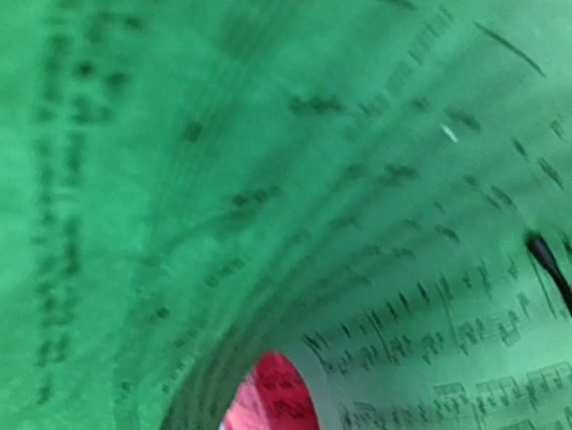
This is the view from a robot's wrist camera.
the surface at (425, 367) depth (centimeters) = 17
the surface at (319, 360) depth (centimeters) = 22
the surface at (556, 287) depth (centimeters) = 13
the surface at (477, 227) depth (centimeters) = 14
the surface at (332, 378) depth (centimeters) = 22
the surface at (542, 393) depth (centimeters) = 14
